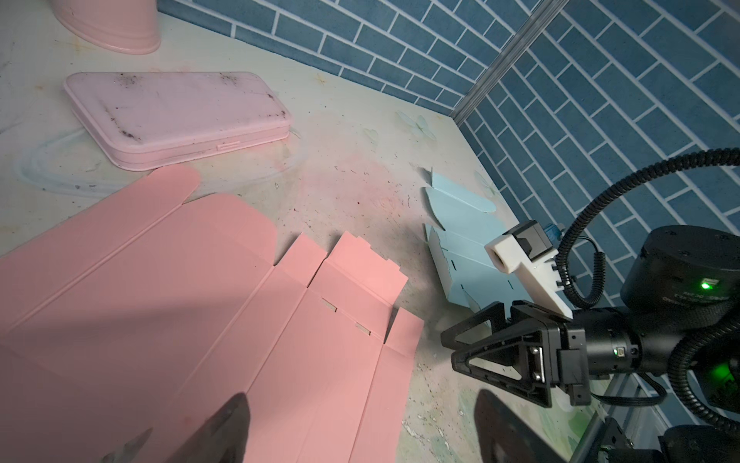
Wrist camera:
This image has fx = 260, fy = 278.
Advancing 10 cm: do the gripper fingertips stop short of the pink case at [158, 119]?
(1) Yes (2) No
(1) Yes
right or left: which way should the pink case at [158, 119] be moved, in this photo, to come into line with the gripper?
(1) right (2) left
(1) right
